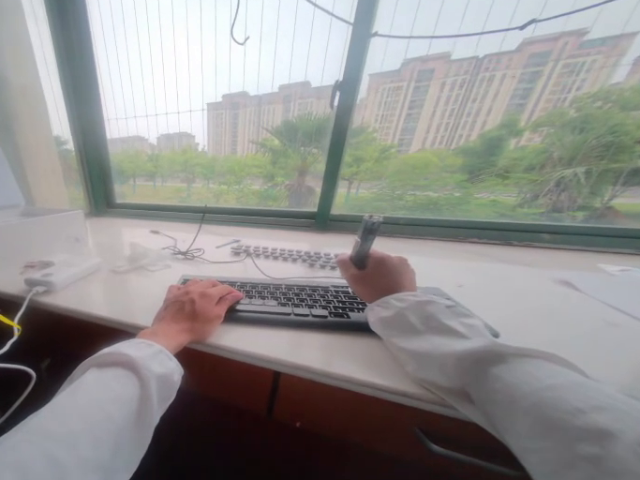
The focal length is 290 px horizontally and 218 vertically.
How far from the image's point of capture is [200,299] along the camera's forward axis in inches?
13.30

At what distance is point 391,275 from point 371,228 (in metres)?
0.081

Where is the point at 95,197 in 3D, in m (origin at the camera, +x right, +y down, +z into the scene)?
(-0.930, -0.262, 1.037)

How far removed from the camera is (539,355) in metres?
0.333

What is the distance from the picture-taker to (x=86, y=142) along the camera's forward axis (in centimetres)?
94.3

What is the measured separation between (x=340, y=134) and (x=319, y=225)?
1.083 feet

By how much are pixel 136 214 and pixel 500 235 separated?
1232 mm

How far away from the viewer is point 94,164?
99.1 centimetres

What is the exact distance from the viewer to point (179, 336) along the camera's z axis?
0.938 ft

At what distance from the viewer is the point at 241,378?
1.322 ft

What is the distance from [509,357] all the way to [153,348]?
0.321m

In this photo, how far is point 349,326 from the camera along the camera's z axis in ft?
1.336

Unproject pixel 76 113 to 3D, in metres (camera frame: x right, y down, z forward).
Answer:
(-0.861, -0.641, 0.890)

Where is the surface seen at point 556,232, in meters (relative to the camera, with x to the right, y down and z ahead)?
(0.542, -0.012, 1.014)

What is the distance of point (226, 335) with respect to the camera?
345mm

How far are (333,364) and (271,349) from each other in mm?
67

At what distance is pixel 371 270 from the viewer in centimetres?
42.1

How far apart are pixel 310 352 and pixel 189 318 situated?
0.150 metres
